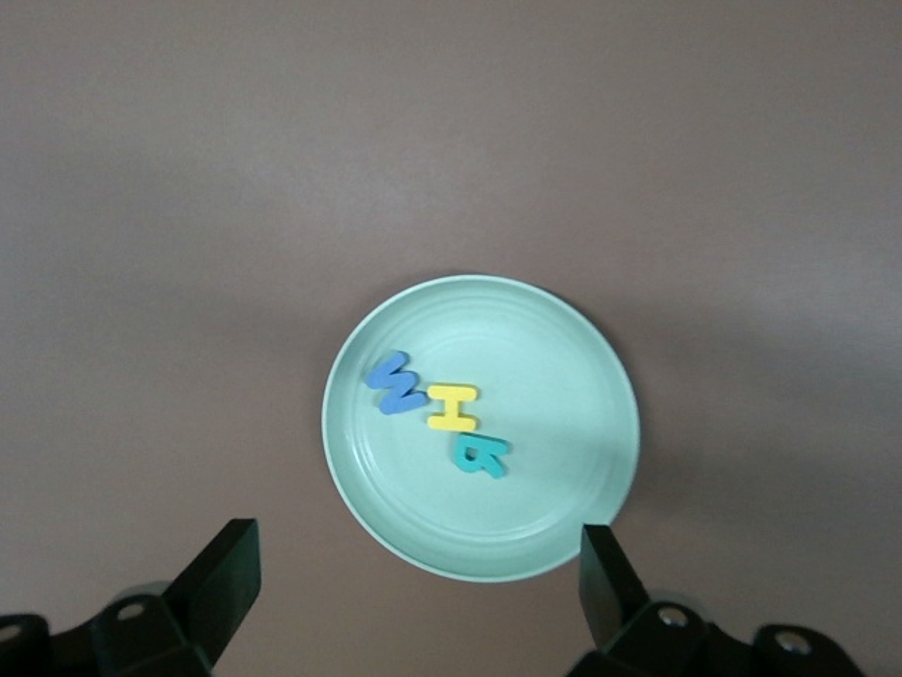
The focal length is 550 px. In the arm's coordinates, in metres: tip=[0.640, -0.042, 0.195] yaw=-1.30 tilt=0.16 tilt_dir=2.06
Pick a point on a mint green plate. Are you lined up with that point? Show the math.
Mint green plate: at (564, 485)
Where the gripper would land: (488, 401)
Gap right in the picture: about 0.049 m
Gap up in the picture: about -0.055 m
Picture right, in the arm's axes = (cos(yaw), sin(yaw)) = (cos(-1.30), sin(-1.30)) = (0.267, -0.964)
Picture up, in the arm's axes = (-sin(yaw), cos(yaw)) = (0.964, 0.267)
Move = gap right * picture right + gap up * picture up = 0.049 * (0.267, -0.964) + (-0.055) * (0.964, 0.267) = (-0.040, -0.062) m
Goal = tip + move = (0.640, -0.042) + (-0.040, -0.062) = (0.600, -0.104) m
Distance to move = sqrt((-0.040)^2 + (-0.062)^2) = 0.074 m
Lined up (within 0.02 m)? 0.074 >= 0.02, so no
